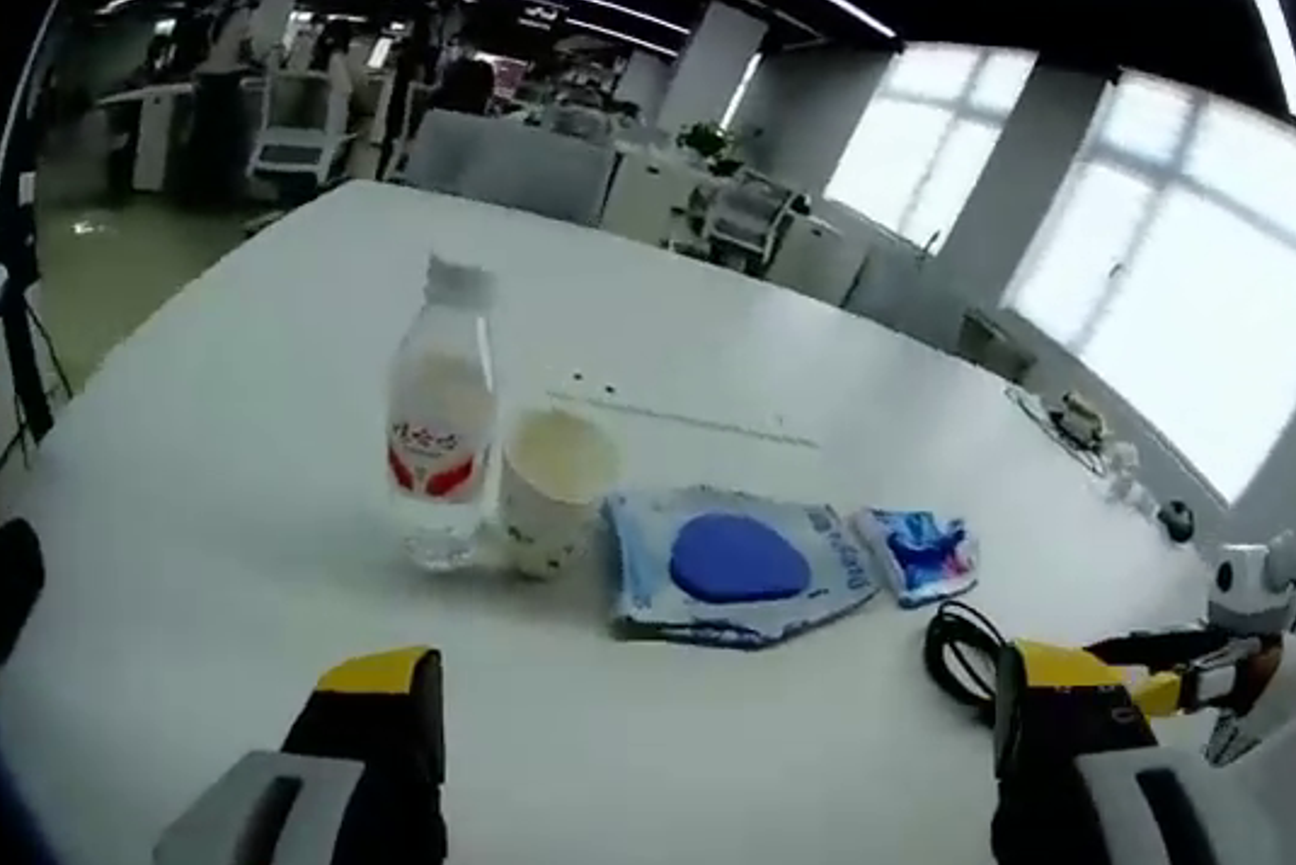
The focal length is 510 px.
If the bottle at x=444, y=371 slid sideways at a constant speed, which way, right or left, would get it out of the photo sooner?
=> left
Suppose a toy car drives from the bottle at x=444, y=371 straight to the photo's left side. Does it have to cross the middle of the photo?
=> no
